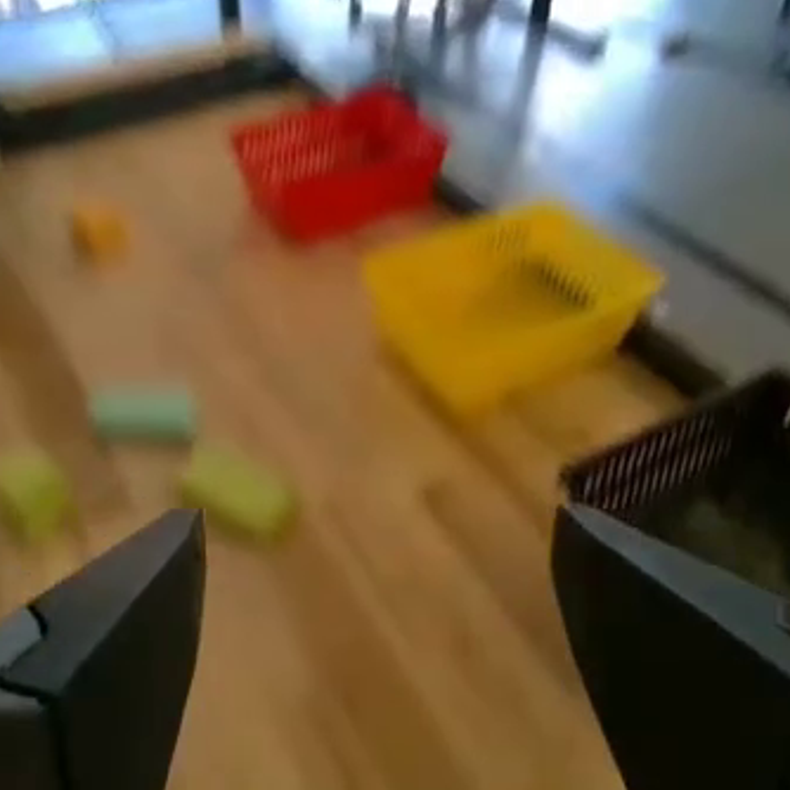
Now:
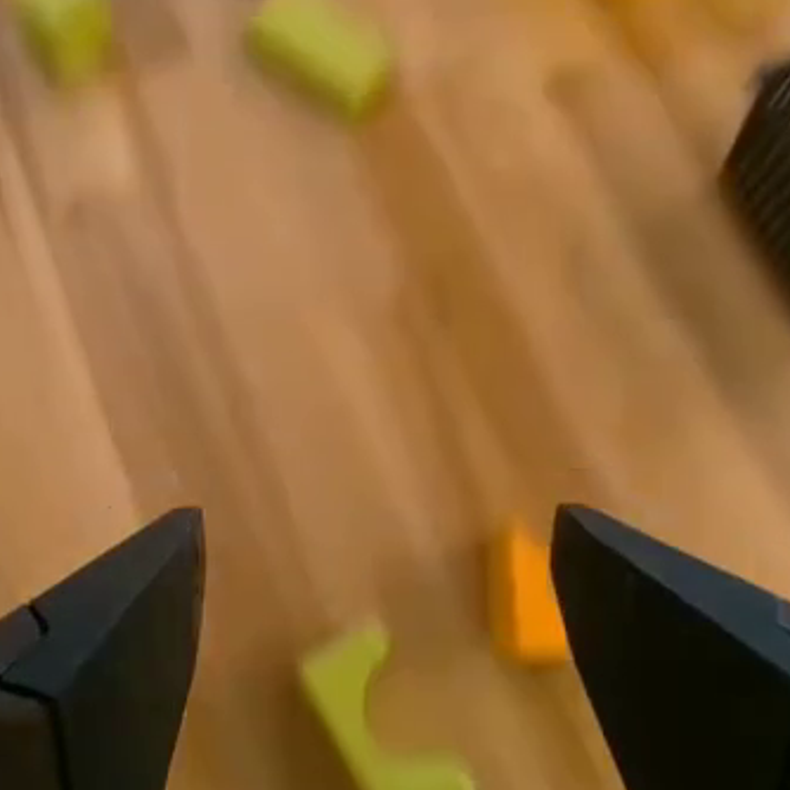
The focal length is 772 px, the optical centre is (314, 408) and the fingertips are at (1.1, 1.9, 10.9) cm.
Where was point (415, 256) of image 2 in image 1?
[321, 651]
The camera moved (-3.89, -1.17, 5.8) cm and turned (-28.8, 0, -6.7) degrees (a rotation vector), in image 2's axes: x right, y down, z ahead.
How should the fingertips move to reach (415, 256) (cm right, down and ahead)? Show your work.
Match in image 1: (321, 651)
Lens distortion: small
Corrected for the turn = (321, 651) rotated by (28.8, 0, 6.7) degrees = (316, 253)
Disparity in x = 316 - 415 = -99 px
Pixels from centre = 316 - 314 = 2 px
Depth = (focal length * move right - pixels from centre * move ahead) / disparity = (772 * (-3.89) - 2 * 5.8) / (-99) = (-3003.08 - 11.6) / (-99) = -3014.68 / (-99) = 30.5 cm
Right of the camera = (x - centre x) * depth / focal length = (415 - 314) * 30.5 / 772 = 4.0 cm
Down from the camera = (y - centre y) * depth / focal length = (256 - 408) * 30.5 / 772 = -6.0 cm
Offset = (right, down, depth) - fingertips = (4.0, -6.0, 30.5) - (1.1, 1.9, 10.9) = (2.9, -7.9, 19.6) cm
Would closing now pinch that exact spot? no
